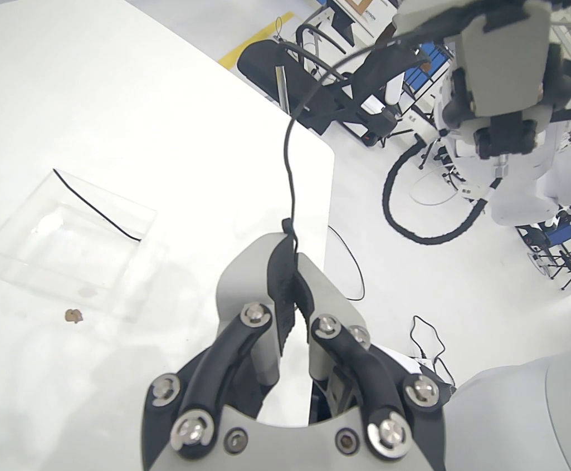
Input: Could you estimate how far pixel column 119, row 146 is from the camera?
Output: Approx. 336 mm
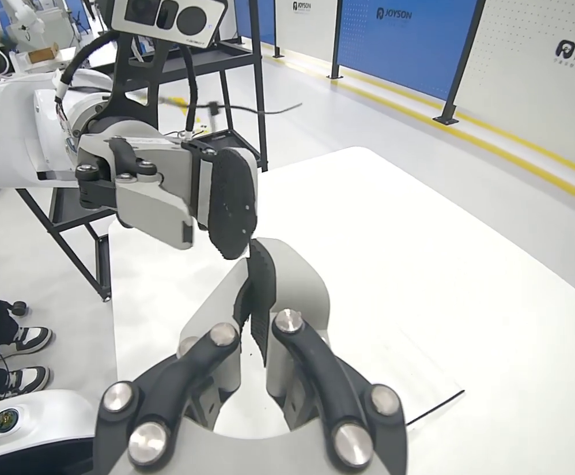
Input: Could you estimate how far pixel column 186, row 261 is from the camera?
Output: Approx. 417 mm
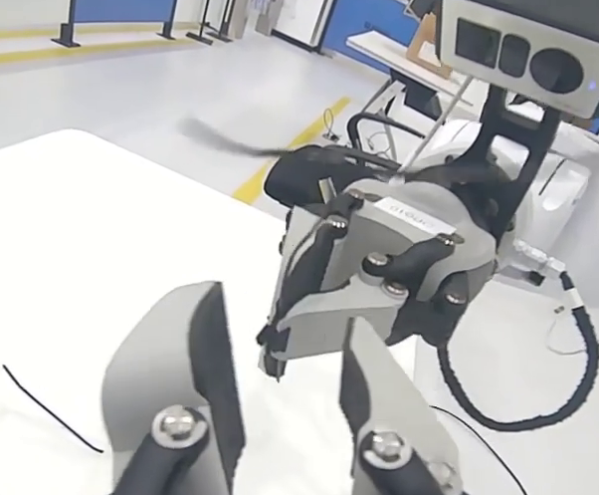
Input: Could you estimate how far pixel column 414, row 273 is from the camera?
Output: Approx. 170 mm
